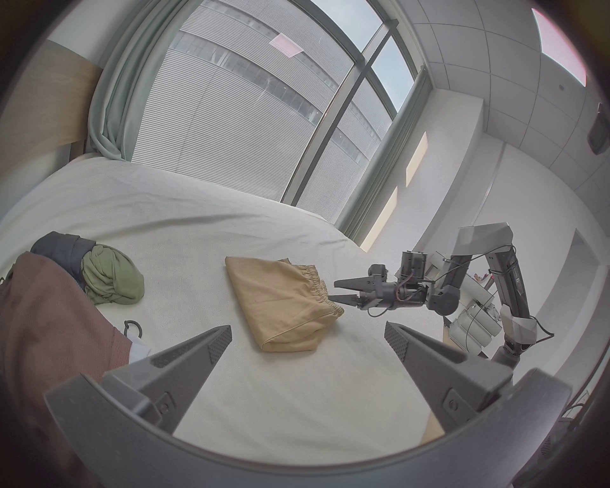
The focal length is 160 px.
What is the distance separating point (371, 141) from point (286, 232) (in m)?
1.66

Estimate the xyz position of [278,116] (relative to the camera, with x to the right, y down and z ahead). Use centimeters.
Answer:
(-20.7, -100.5, 108.9)

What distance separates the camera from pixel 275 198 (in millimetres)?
1532

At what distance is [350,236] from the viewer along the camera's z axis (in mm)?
2145

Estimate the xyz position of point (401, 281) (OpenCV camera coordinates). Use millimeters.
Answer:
(199, 77, 307)

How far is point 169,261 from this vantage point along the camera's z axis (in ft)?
0.98

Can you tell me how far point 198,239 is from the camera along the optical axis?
1.372ft

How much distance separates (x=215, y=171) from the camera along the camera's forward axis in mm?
1066

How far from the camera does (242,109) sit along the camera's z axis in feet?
3.00

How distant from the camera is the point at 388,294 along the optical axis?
30.1 cm

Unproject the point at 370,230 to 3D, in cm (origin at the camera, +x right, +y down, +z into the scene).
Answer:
(89.1, -17.9, 215.2)

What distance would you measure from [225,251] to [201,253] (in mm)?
71

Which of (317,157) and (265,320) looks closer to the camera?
(265,320)

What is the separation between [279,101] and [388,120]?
1.48 metres

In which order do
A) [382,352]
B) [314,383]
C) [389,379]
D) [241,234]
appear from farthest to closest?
1. [241,234]
2. [382,352]
3. [389,379]
4. [314,383]

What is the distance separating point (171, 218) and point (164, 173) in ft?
1.85

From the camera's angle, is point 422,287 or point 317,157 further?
point 317,157

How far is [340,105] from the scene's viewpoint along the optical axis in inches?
46.26

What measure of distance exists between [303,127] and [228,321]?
5.041ft

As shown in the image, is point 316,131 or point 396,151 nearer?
point 316,131

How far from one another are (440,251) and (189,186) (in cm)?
293.0

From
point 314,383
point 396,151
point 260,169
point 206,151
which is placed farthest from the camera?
point 396,151

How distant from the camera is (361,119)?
1.41 meters
